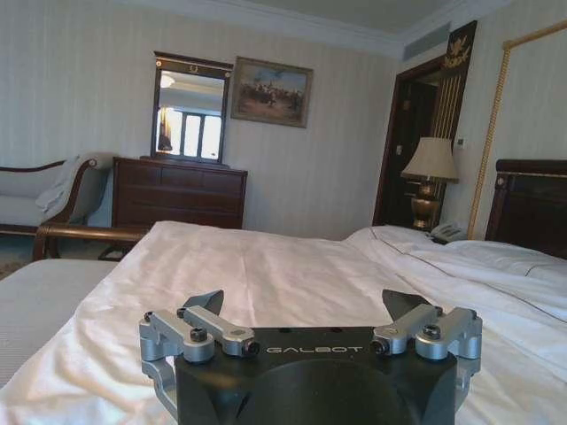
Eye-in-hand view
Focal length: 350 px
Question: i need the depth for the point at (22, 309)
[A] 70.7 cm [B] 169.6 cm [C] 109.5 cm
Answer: [C] 109.5 cm

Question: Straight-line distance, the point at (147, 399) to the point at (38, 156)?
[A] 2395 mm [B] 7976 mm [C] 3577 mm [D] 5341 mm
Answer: [C] 3577 mm

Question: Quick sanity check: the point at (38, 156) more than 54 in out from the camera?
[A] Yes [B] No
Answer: [A] Yes

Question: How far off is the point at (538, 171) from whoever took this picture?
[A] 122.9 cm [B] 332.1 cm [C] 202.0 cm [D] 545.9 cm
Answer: [C] 202.0 cm

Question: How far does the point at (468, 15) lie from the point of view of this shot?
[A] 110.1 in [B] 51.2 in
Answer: [A] 110.1 in

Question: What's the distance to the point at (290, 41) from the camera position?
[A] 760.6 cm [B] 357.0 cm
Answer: [B] 357.0 cm

